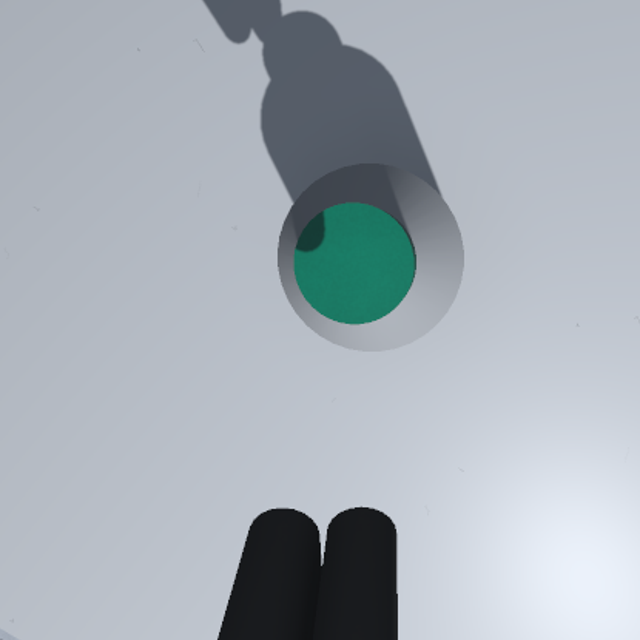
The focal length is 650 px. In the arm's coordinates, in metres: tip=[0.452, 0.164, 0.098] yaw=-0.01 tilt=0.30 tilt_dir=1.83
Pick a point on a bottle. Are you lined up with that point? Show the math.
Bottle: at (370, 256)
Spot straight below the gripper: (405, 342)
Gap right in the picture ≈ -0.001 m
Gap up in the picture ≈ 0.040 m
Picture right, in the arm's axes = (cos(yaw), sin(yaw)) = (cos(-0.01), sin(-0.01)) = (1.000, -0.010)
Picture up, in the arm's axes = (-sin(yaw), cos(yaw)) = (0.010, 1.000)
Move = gap right * picture right + gap up * picture up = -0.001 * (1.000, -0.010) + 0.040 * (0.010, 1.000) = (-0.001, 0.040) m
New position = tip + move = (0.452, 0.164) + (-0.001, 0.040) = (0.451, 0.204) m
Length of the move = sqrt((-0.001)^2 + 0.040^2) = 0.040 m
Lined up (within 0.02 m)? 0.040 >= 0.02, so no
